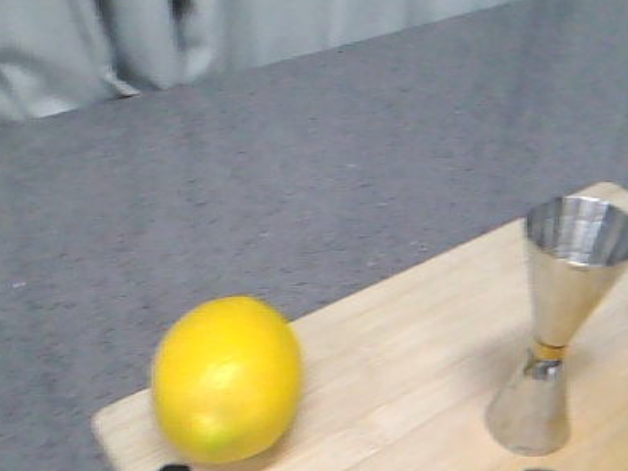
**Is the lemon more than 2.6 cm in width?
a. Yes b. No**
a

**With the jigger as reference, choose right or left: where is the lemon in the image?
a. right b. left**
b

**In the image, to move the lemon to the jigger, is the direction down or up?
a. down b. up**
b

